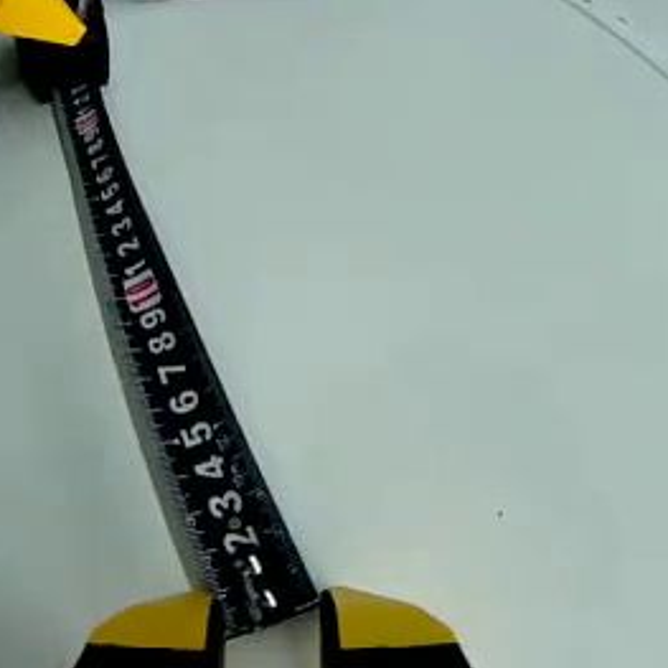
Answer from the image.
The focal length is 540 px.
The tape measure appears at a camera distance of 11.9 centimeters.
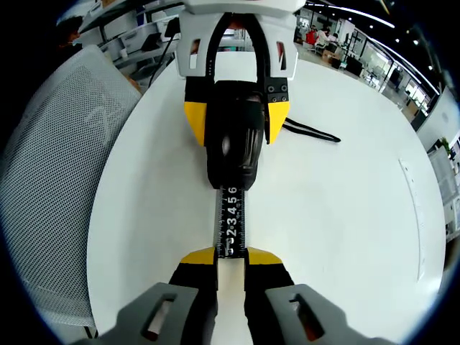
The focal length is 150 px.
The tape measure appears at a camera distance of 11.5 centimeters.
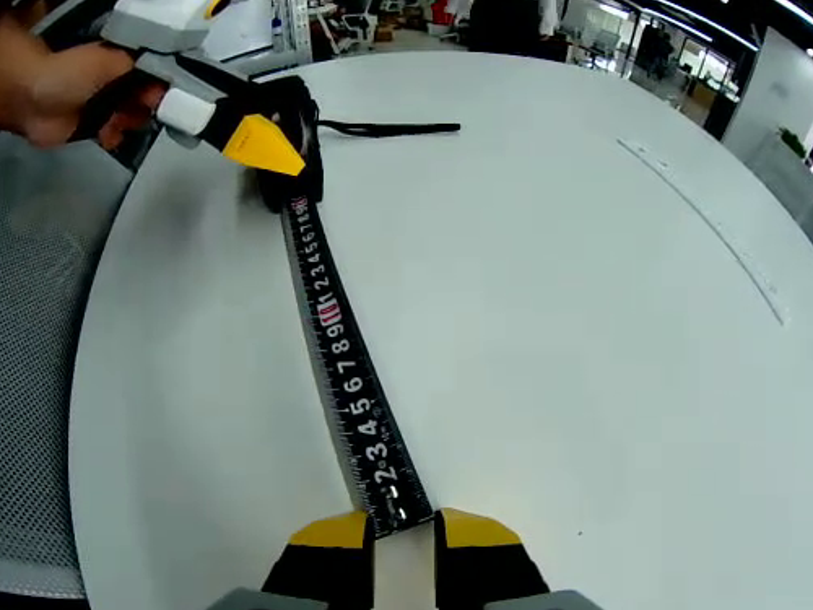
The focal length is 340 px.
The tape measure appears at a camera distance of 12.9 centimeters.
